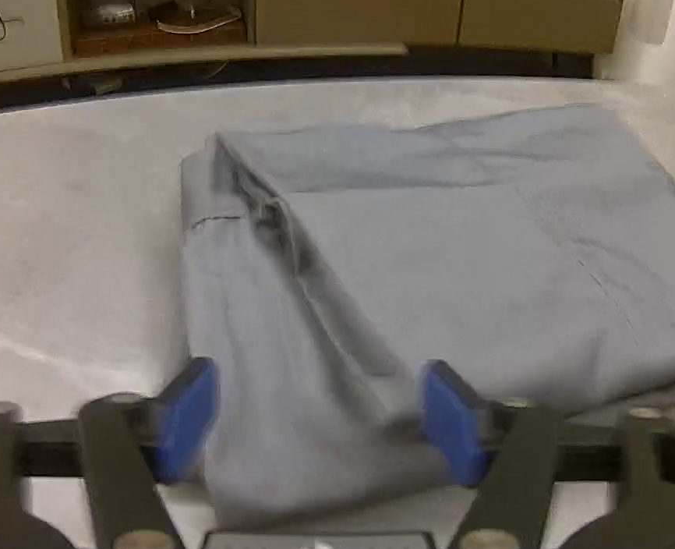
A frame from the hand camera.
What's the range from the camera to the point at 309,4? Report lengths in feet. No need to be exact. Tell me briefly. Answer: About 4 ft.
What's the range from the camera to the point at 457,34? Report lengths in feet. No need to be exact. Tell me briefly. Answer: About 5 ft.
What's the range from the camera to the point at 409,13? Report lengths in feet. No need to be exact. Tell me briefly. Answer: About 5 ft.
What's the range from the camera to the point at 155,53? Report lengths in feet. No need to be exact. Tell me briefly. Answer: About 4 ft.
